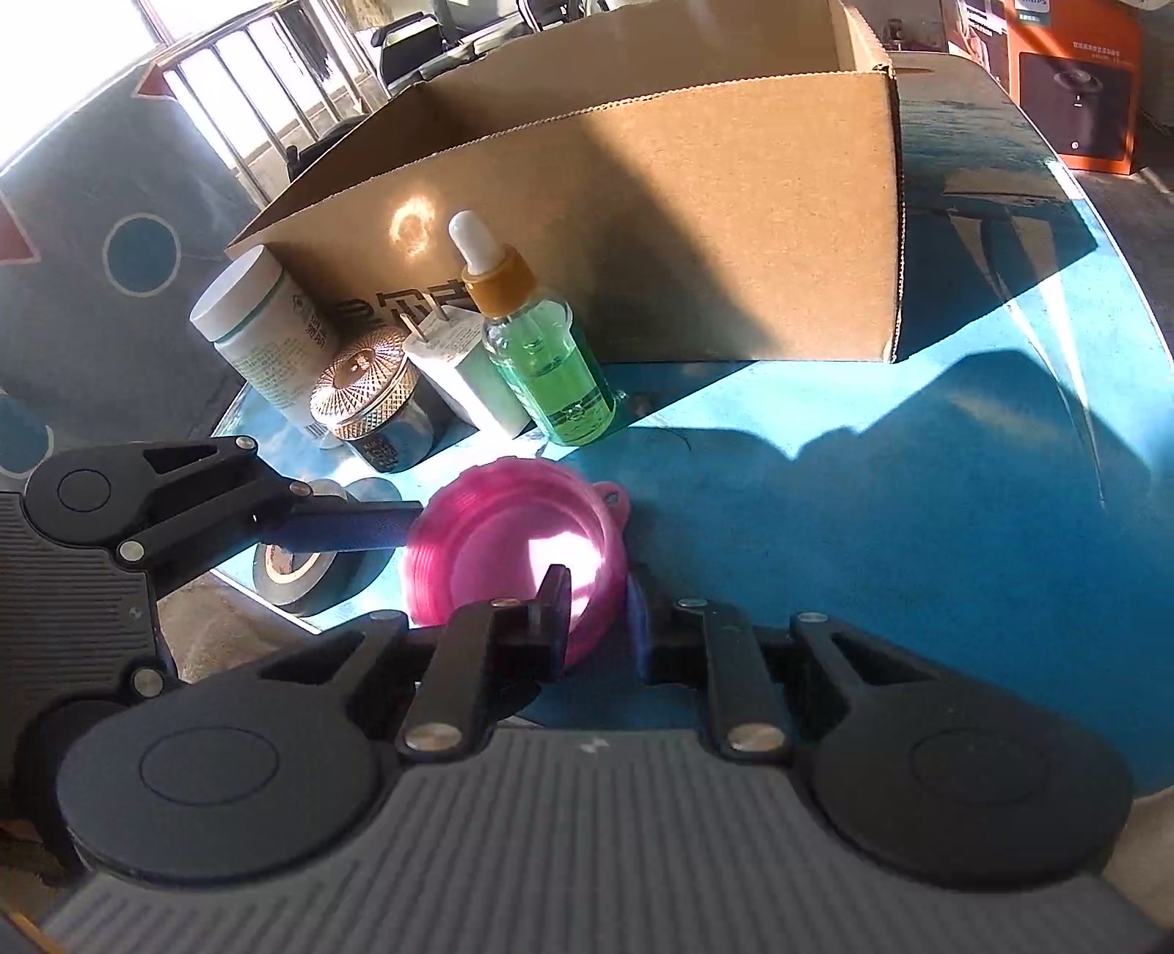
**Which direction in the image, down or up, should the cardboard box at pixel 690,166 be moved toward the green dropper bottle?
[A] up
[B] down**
B

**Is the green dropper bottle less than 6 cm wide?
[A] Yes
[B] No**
A

